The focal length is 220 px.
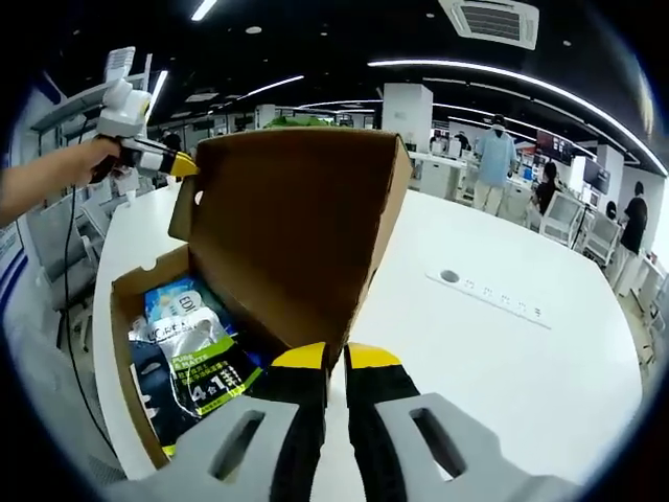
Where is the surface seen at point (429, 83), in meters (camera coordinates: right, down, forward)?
(2.281, -4.012, 3.929)

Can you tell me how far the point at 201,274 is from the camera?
281mm

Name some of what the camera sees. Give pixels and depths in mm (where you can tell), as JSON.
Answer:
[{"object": "shoe box", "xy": [123, 361]}, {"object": "white counter", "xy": [502, 356], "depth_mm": 219}, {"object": "packets", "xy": [193, 350], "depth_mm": 171}]

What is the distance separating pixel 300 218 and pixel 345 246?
47 millimetres

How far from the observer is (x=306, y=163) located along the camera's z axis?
0.169m

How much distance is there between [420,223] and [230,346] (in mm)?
578

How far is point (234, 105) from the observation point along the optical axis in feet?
16.288

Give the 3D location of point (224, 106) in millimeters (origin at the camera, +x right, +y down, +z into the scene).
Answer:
(-3232, -4088, 4830)

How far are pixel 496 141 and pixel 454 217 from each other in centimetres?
201.1

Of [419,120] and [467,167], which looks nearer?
[467,167]

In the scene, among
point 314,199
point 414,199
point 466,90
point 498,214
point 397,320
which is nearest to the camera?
point 314,199

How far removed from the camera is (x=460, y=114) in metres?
4.739

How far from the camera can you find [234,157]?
227mm

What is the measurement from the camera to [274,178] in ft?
0.625

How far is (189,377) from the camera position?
0.140 m

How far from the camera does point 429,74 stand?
3.459m

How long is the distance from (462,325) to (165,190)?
155.3 cm

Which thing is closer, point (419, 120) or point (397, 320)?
point (397, 320)
